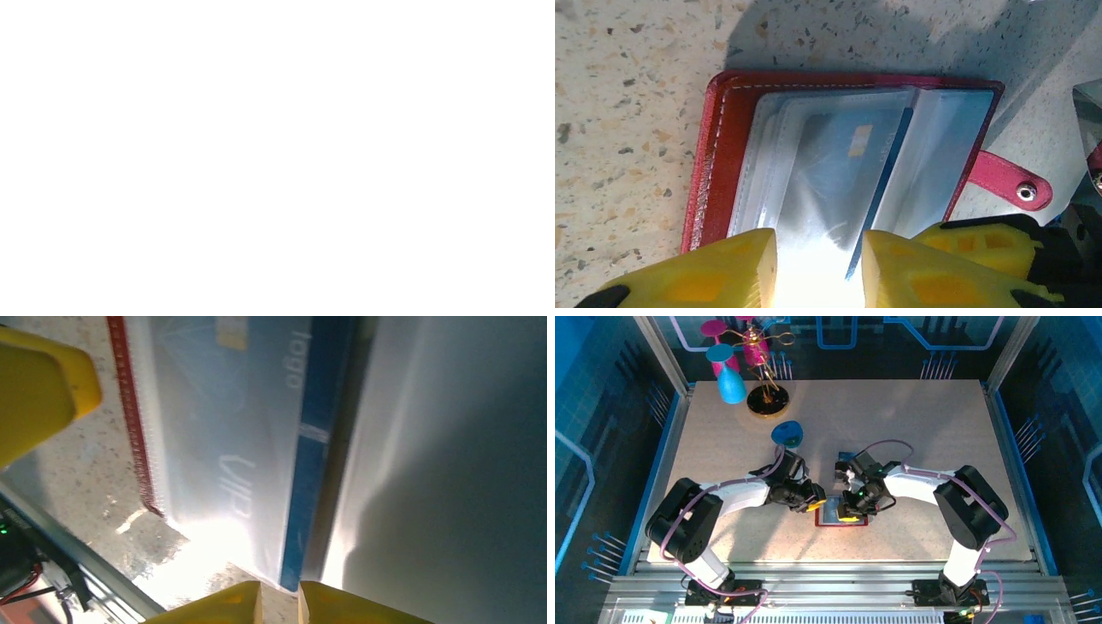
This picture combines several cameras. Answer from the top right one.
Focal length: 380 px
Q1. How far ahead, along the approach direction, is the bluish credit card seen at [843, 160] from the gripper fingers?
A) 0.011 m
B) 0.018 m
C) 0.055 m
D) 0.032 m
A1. D

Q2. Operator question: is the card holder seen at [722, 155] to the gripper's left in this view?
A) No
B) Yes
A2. B

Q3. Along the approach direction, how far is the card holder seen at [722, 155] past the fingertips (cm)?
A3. 0.8 cm

